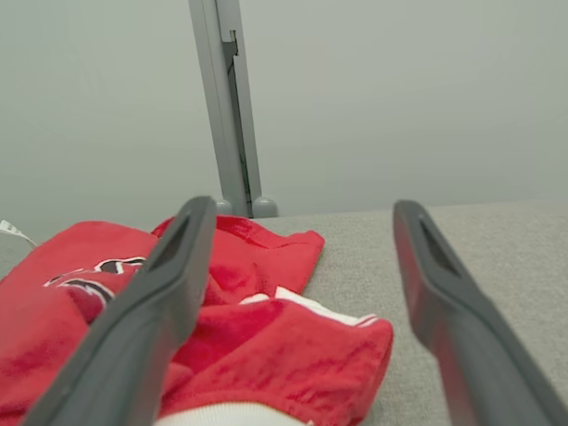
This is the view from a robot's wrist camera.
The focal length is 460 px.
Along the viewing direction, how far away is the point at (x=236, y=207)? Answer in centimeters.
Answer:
~73 cm
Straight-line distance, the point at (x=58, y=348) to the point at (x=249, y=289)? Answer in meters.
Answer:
~0.15 m
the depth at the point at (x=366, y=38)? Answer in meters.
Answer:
~0.59 m
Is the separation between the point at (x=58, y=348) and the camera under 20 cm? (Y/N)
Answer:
Y
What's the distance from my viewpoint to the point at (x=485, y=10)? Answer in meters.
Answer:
~0.56 m
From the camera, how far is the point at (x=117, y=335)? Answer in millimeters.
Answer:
~73 mm
